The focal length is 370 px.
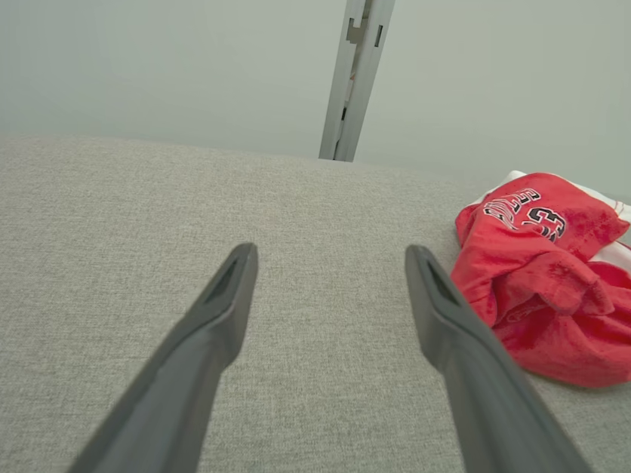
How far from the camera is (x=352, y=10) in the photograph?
60.9 cm

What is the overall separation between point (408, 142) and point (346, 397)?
66.7 centimetres

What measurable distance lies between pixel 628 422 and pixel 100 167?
0.44 m

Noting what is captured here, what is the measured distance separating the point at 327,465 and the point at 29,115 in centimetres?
73.4

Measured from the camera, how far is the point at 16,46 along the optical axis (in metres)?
0.56

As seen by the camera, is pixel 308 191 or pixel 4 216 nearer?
pixel 4 216

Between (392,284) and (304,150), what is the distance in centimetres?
52.1

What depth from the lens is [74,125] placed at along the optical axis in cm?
63.5

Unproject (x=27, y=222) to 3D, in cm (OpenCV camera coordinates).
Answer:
(-20.3, -1.0, 25.6)

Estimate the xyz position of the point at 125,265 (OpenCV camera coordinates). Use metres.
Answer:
(-0.121, 0.019, 0.235)

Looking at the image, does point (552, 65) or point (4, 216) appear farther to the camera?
point (552, 65)

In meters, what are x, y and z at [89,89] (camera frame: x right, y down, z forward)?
(-0.377, -0.246, 0.607)

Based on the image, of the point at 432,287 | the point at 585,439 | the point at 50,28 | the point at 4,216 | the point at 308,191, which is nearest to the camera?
the point at 432,287

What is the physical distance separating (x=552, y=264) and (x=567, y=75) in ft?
2.51

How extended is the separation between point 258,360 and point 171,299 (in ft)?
0.22

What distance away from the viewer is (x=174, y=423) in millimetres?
61

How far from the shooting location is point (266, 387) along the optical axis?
18.9 centimetres

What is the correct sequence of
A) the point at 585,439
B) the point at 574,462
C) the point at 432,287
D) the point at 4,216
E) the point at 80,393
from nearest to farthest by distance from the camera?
the point at 574,462 → the point at 432,287 → the point at 80,393 → the point at 585,439 → the point at 4,216

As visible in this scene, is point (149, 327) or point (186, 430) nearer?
point (186, 430)

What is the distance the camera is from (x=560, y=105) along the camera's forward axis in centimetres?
77.5

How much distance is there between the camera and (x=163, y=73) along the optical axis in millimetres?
613

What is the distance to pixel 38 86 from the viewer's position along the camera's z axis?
1.939ft

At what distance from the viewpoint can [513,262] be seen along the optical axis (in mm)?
202
